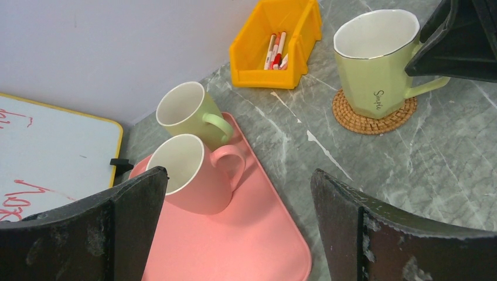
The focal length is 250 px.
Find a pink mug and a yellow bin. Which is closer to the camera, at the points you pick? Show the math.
Pink mug: at (194, 181), depth ≈ 27.5 cm
Yellow bin: at (257, 75), depth ≈ 42.8 cm
Depths: 27.5 < 42.8
Closer: pink mug
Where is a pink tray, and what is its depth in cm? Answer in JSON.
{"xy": [246, 246], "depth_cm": 31.5}
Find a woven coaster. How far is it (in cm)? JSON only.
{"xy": [375, 123], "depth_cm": 33.4}
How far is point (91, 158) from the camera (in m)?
0.457
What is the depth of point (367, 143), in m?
0.329
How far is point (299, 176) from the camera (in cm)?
34.1
